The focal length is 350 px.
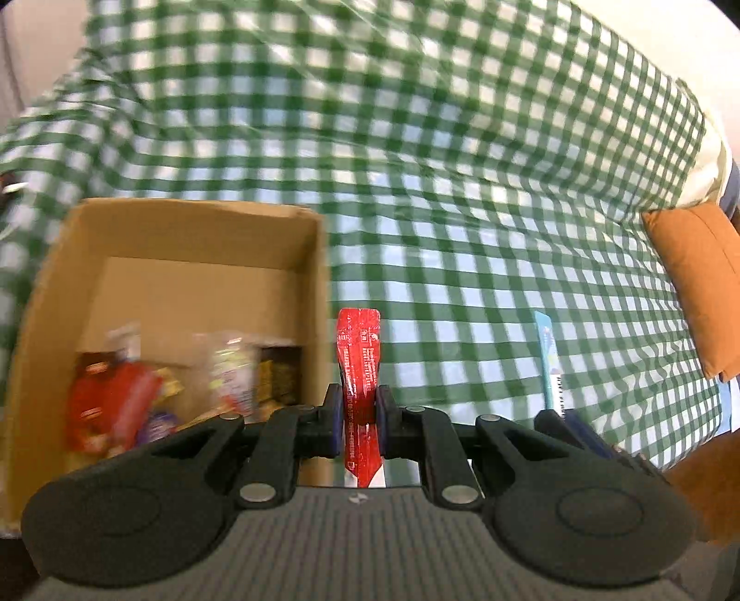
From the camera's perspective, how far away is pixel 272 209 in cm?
31.9

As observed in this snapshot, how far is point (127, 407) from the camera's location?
24.5cm

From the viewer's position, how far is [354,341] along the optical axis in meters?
0.158

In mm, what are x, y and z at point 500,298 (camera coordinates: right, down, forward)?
(211, -15, 489)

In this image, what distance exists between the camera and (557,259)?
22.09 inches

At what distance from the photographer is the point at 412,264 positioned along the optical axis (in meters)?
0.480

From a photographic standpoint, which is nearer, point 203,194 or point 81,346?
point 81,346

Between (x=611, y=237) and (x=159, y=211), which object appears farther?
(x=611, y=237)

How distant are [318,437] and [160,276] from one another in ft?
1.162

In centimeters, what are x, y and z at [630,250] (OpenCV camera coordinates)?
(65.8, -14.2, 64.1)

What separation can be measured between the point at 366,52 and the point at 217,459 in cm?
56.4

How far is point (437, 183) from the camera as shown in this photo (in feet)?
1.883

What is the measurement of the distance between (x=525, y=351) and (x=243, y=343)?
1.227 ft

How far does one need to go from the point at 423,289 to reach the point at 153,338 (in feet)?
1.133

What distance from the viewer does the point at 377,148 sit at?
56.3cm

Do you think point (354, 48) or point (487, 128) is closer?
point (354, 48)

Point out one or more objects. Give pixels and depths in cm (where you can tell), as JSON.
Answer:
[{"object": "orange cushion", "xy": [699, 287]}, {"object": "red snack stick packet", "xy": [359, 365], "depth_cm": 15.4}, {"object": "open cardboard box", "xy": [185, 241], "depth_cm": 34.3}, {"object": "green-and-white checked cloth", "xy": [463, 185], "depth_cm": 58.3}]

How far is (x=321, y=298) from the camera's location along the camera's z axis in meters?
0.286
